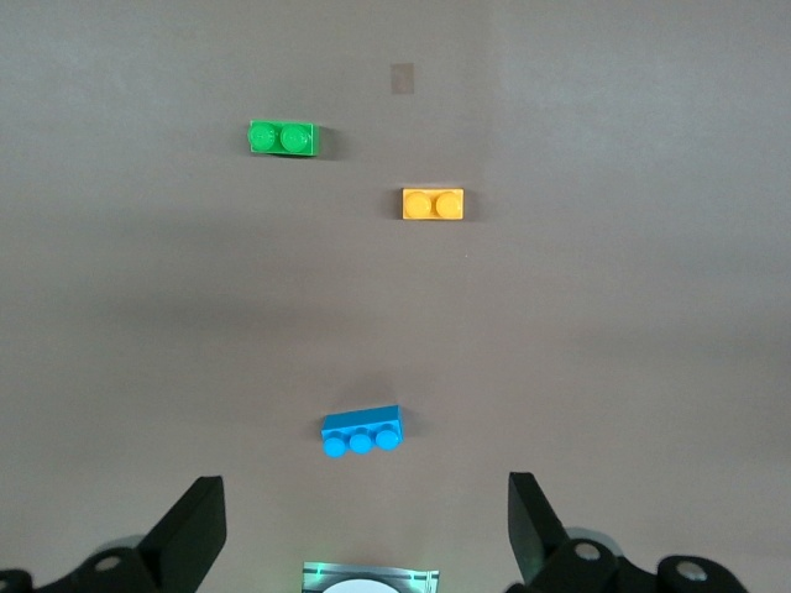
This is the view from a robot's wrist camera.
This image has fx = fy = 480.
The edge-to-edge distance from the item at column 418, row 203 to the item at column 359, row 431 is 23.7 centimeters.
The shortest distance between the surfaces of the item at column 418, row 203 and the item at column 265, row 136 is 9.4 centimeters.
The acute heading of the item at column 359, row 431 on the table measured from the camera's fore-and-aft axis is 78°.
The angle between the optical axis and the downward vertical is 16°.
